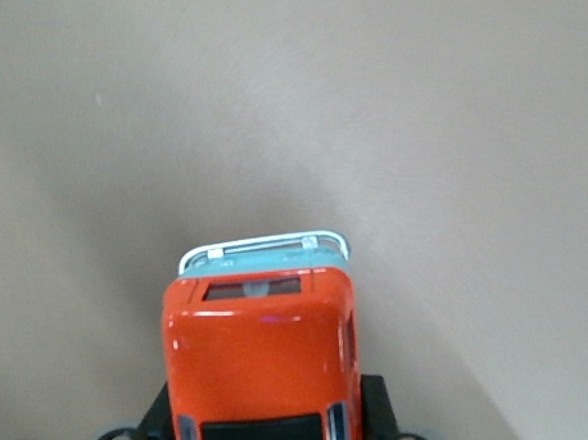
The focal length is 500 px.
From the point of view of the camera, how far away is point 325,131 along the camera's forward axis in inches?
9.63

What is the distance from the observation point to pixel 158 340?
0.818 feet

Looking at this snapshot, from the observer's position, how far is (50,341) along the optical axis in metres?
0.249

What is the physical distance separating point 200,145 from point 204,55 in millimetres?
43

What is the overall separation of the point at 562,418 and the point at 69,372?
254 mm

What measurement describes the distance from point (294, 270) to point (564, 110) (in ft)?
0.626

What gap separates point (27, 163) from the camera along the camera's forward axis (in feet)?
0.802

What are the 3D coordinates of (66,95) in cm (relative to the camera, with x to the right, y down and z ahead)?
(-11.0, -6.0, 24.3)

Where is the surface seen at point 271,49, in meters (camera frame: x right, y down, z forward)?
(-0.011, -0.083, 0.242)

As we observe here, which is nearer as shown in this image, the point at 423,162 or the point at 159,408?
the point at 159,408

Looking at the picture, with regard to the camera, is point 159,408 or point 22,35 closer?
point 159,408

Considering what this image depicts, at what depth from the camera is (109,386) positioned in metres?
0.251

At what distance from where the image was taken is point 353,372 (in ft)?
0.400

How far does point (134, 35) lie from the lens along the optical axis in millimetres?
242

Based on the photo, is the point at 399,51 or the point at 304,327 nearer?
the point at 304,327

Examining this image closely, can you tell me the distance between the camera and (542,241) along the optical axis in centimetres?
24.8

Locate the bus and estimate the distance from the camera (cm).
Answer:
(261, 359), 11.6 cm

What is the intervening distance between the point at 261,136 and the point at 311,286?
0.137 meters
